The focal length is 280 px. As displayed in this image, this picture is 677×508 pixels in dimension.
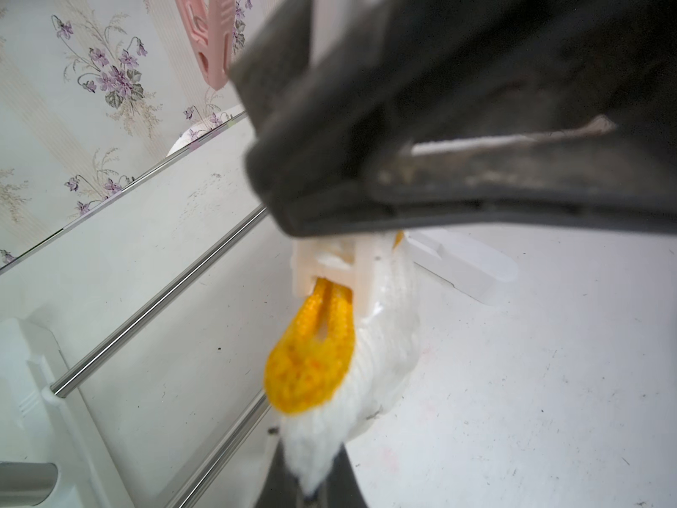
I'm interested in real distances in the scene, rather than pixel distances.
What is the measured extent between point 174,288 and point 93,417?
5.46 inches

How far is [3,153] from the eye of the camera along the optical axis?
0.35 metres

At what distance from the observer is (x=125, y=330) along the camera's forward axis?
1.017ft

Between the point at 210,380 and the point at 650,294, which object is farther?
the point at 650,294

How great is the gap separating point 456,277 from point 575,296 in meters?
0.12

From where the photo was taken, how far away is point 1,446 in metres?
0.25

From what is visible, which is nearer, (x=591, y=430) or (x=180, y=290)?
(x=591, y=430)

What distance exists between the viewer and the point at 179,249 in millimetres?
375

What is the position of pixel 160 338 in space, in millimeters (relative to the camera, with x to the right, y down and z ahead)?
(-201, 89, 304)

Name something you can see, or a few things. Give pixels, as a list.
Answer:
- white knitted glove [386, 352]
- white clip [333, 263]

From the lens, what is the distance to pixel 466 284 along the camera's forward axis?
0.31 meters

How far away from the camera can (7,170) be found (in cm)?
35.7

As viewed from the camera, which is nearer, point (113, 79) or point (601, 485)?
point (601, 485)

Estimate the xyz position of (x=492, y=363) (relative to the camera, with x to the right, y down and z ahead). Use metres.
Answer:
(0.142, 0.095, 0.282)

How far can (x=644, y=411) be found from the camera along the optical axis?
259mm

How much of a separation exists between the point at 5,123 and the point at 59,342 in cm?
29.0

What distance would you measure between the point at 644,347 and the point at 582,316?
47 millimetres

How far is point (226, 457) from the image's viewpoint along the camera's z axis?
23.8cm
